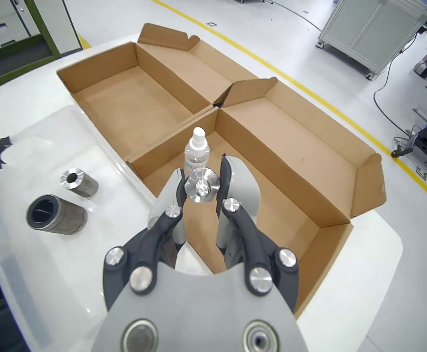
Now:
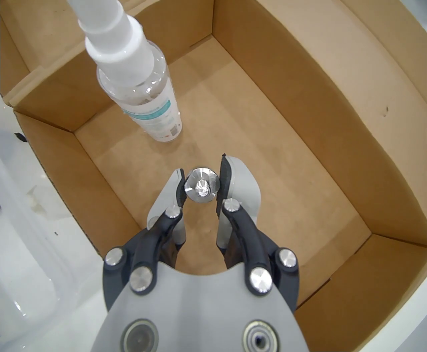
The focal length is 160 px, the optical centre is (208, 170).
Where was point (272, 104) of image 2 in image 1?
[249, 161]
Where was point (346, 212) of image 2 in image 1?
[300, 215]
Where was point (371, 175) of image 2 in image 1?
[303, 190]
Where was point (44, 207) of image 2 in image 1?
[118, 226]
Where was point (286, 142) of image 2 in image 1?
[259, 180]
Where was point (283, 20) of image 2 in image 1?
[248, 128]
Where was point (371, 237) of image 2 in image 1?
[320, 230]
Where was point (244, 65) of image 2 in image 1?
[233, 144]
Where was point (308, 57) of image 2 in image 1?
[261, 141]
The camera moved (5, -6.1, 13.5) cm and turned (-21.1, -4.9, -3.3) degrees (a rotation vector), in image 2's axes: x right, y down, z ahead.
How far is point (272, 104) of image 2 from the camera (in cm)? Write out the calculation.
In image 1: (249, 161)
Lens distortion: small
Without the rotation = (249, 161) rotated by (21.1, 4.9, 3.3) degrees = (271, 100)
Shift in y = 100 - 104 = -4 px, too small to triangulate
Estimated depth: about 18.3 cm
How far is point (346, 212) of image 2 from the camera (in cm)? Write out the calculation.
In image 1: (300, 215)
Lens distortion: too large to triangulate
Estimated depth: about 17.4 cm
